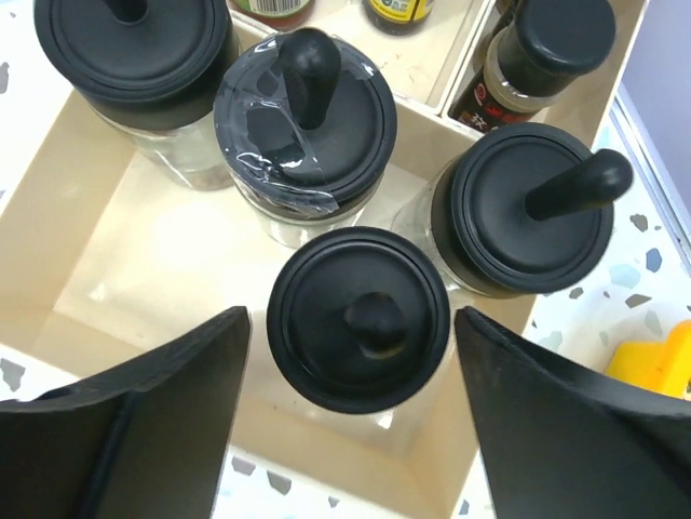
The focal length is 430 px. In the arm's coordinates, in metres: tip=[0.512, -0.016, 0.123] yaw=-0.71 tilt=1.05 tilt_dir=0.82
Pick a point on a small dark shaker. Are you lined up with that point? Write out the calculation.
Small dark shaker: at (545, 49)
Where the gripper would land if lowered vertically: (350, 317)
Error right in the picture ≈ 0.073 m
Error up in the picture ≈ 0.102 m
Picture right, in the arm's axes = (cos(yaw), sin(yaw)) = (cos(-0.71), sin(-0.71)) = (0.758, -0.652)
Picture up, in the arm's axes = (-sin(yaw), cos(yaw)) = (0.652, 0.758)
Move = error right × picture right + error up × picture up = 0.073 × (0.758, -0.652) + 0.102 × (0.652, 0.758) = (0.122, 0.030) m
Target = tip + move = (0.512, -0.016) + (0.122, 0.030) = (0.634, 0.014) m
Length of the move = √(0.122² + 0.030²) = 0.126 m
Lined up (within 0.02 m)? 0.126 ≥ 0.02, so no
